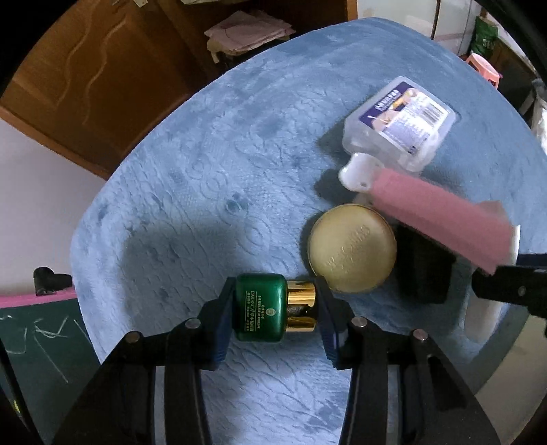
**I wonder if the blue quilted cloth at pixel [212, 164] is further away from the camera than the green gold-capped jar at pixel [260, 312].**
Yes

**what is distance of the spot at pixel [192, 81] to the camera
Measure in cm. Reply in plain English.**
The distance from the camera to the spot at pixel [192, 81] is 84.4 cm.

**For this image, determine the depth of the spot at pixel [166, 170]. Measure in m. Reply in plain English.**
The distance between the lens and the spot at pixel [166, 170] is 0.176 m.

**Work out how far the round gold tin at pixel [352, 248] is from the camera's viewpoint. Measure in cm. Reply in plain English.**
From where the picture was taken, the round gold tin at pixel [352, 248] is about 11.2 cm away.

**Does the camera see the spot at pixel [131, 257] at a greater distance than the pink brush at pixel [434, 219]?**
Yes

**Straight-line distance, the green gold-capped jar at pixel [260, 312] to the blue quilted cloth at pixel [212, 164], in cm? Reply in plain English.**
The green gold-capped jar at pixel [260, 312] and the blue quilted cloth at pixel [212, 164] sit about 12.4 cm from each other.

